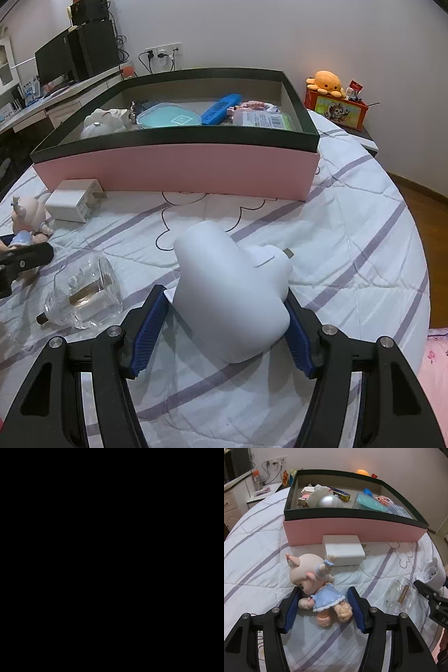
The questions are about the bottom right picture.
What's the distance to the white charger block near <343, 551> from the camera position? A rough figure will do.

13 centimeters

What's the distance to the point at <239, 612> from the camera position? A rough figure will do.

8 centimeters

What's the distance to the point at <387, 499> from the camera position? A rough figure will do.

24 centimeters

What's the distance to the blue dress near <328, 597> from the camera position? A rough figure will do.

9 centimeters

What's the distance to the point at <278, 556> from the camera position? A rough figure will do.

13 centimeters

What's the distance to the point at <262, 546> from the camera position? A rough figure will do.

13 centimeters

